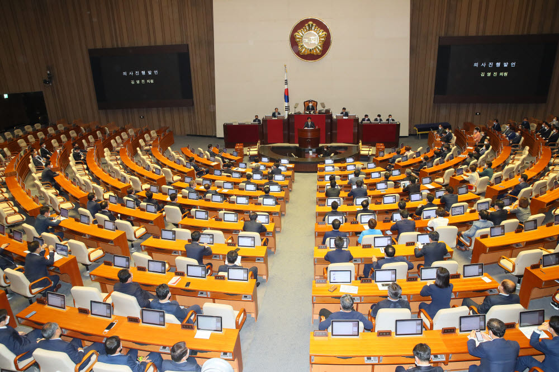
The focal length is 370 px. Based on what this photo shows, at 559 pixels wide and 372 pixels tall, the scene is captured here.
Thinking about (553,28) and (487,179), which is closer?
(487,179)

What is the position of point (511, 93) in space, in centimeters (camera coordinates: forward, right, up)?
(1939, 1223, 486)

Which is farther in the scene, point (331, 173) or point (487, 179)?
point (331, 173)

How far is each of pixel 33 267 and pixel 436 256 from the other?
7.57m

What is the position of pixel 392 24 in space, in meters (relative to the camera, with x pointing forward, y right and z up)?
(19.34, 5.94, 8.45)

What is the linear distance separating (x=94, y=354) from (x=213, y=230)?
346 centimetres

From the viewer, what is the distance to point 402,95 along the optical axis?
2034 cm

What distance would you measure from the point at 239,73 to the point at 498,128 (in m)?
13.8

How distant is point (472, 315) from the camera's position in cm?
493

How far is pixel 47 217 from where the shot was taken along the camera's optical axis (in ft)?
29.6

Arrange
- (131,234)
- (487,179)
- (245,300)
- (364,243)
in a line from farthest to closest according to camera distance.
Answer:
(487,179) > (131,234) > (364,243) > (245,300)

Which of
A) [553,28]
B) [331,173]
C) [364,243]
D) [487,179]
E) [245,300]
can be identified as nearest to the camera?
[245,300]

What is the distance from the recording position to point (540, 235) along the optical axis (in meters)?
7.50

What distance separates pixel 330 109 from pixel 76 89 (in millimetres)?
16104

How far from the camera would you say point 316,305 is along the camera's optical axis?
6.30 meters

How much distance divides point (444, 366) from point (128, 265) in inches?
222

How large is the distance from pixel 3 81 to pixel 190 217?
843 inches

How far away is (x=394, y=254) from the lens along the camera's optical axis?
6918 millimetres

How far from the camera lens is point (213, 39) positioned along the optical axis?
830 inches

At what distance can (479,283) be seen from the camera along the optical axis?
6062 mm

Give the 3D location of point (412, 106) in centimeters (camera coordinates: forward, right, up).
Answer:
(2122, 768, 460)

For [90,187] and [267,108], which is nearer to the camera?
[90,187]

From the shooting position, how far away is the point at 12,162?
14.1 m
